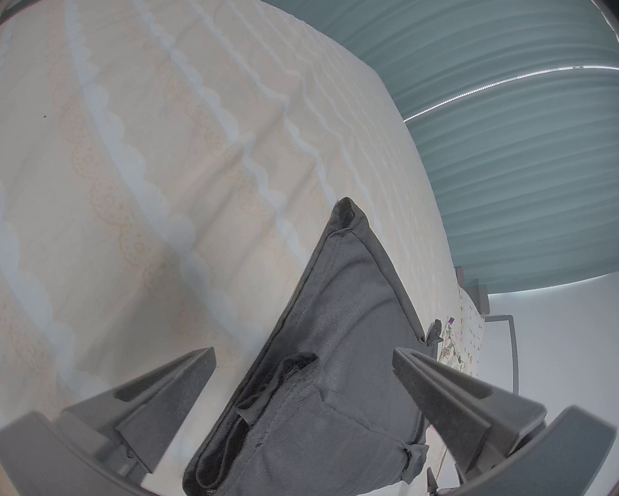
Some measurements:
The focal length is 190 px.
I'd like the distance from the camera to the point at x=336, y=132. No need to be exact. about 26 centimetres
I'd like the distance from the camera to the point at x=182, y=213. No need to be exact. about 10 centimetres
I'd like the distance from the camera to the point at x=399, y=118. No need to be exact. about 84 centimetres
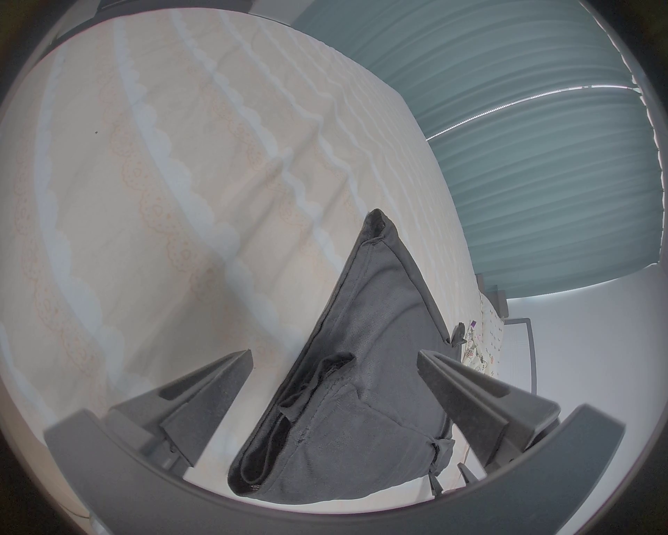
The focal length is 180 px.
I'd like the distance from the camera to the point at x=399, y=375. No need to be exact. about 19 centimetres
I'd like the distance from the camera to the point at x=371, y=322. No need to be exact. about 17 centimetres
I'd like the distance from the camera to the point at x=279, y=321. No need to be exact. about 11 centimetres
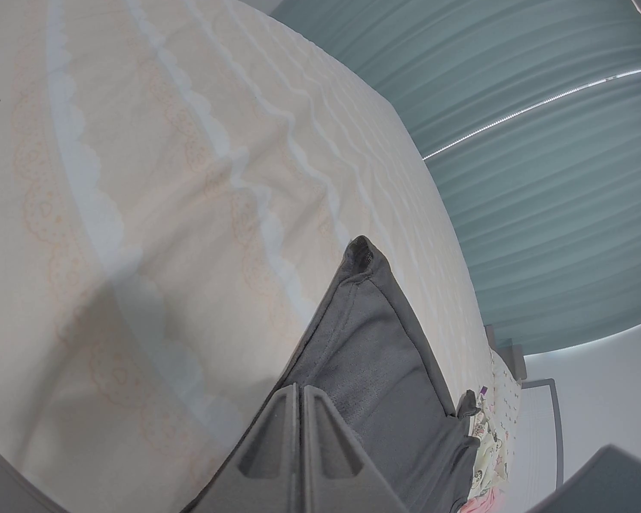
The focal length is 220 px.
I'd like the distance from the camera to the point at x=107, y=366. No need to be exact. about 5 centimetres
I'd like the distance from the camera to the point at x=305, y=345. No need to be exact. about 12 centimetres
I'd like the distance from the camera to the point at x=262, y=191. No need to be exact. about 14 centimetres
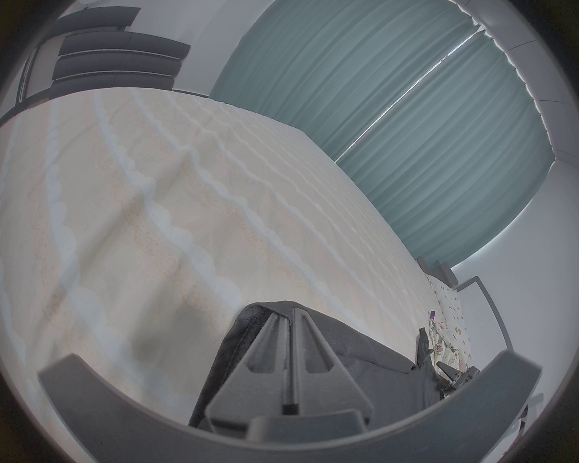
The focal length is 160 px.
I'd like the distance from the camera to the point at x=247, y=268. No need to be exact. about 13 centimetres
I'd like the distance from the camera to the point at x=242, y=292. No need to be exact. about 12 centimetres
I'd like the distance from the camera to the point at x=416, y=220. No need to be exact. about 127 centimetres
